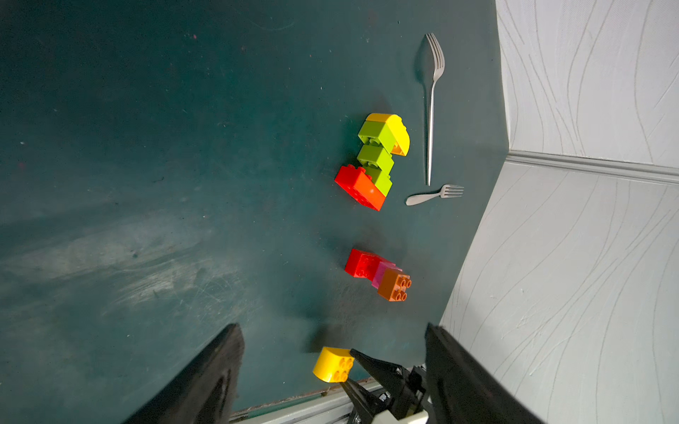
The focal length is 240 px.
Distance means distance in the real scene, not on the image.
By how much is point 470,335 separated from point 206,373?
0.84m

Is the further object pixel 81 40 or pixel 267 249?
pixel 267 249

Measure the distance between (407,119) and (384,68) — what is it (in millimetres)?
86

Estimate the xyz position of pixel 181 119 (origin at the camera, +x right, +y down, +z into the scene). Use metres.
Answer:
(-0.104, -0.054, 0.161)

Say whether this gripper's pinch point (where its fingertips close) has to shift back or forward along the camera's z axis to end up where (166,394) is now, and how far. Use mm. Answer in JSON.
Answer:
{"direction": "back", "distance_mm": 34}

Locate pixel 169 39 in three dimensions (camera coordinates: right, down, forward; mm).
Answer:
(-103, -96, 147)

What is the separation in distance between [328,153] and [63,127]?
192 millimetres

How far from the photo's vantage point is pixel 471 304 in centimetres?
73.8

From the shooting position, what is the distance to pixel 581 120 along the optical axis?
1.978 ft

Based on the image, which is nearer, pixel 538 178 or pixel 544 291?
pixel 544 291

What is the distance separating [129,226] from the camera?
0.16m

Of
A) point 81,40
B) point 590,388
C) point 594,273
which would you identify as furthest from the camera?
point 594,273

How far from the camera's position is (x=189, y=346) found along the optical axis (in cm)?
20.6

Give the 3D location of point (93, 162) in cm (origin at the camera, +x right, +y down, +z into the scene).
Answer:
(-14.1, -2.3, 13.8)

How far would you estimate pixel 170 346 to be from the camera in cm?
19.5

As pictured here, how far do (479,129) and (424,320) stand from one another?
474 mm

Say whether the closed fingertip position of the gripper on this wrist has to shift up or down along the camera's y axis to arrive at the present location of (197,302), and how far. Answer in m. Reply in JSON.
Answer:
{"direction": "down", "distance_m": 0.027}

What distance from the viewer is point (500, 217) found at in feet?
2.58

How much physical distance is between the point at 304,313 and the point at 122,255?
0.20 meters

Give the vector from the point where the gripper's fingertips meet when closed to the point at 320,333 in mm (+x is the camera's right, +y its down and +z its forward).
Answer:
(-22, 117, 236)

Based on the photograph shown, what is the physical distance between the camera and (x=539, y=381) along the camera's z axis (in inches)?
23.68

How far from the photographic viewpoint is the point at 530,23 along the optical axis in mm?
469

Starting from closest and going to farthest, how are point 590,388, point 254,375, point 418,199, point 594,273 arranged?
point 254,375 → point 418,199 → point 590,388 → point 594,273

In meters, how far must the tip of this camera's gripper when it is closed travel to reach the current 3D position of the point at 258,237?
0.15

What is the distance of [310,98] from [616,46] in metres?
0.61

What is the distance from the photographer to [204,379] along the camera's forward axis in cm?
6.8

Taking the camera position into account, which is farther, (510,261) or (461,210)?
(510,261)
